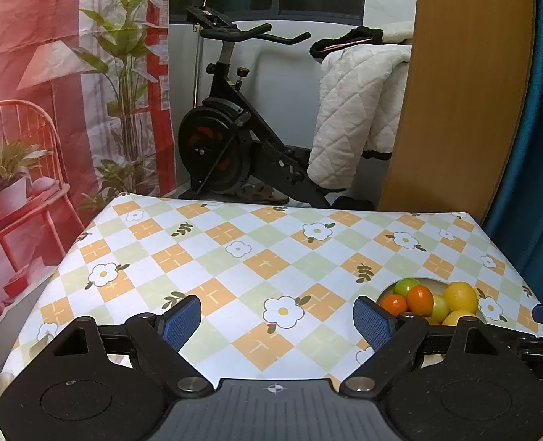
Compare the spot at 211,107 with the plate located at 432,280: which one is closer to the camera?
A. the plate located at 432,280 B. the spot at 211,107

A

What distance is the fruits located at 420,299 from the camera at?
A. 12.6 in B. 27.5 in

A

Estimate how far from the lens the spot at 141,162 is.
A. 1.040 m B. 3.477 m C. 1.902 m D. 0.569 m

A

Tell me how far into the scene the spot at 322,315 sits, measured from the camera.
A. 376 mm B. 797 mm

A

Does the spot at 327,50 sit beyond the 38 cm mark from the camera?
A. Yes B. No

A

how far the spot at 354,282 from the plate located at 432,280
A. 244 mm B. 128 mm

B

